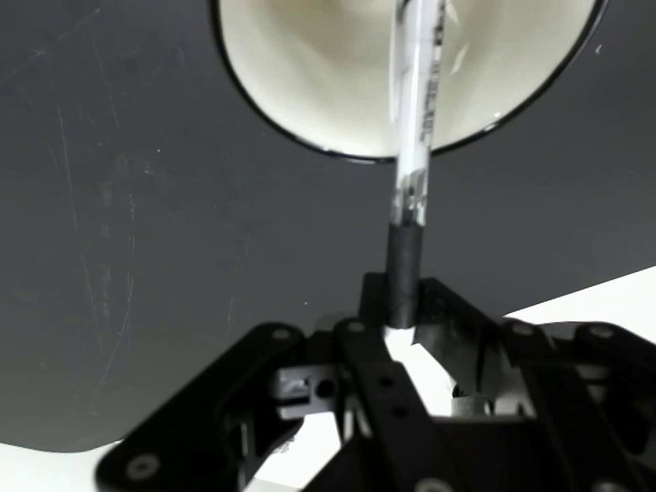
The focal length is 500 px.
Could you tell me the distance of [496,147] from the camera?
0.286 meters

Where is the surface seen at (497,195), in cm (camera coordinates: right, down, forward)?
(10.6, -3.2, 31.8)

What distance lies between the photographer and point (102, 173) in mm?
283

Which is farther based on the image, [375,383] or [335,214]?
[335,214]

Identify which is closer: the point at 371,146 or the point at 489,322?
the point at 489,322

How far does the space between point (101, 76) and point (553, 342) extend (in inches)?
8.73

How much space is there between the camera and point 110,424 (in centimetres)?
64.1

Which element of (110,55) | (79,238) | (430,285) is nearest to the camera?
(430,285)

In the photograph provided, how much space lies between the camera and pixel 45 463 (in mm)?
730

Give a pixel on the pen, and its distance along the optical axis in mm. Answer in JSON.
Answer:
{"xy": [419, 113], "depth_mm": 141}

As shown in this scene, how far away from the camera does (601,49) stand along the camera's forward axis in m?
0.242

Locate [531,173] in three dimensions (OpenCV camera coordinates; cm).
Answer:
(12.2, -4.4, 30.4)

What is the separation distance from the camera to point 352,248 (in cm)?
35.5

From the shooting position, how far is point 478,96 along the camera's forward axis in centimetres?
14.6

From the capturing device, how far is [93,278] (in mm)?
371

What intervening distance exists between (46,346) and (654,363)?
0.485m

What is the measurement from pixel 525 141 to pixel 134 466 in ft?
0.869

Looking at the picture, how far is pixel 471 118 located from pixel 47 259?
313 mm
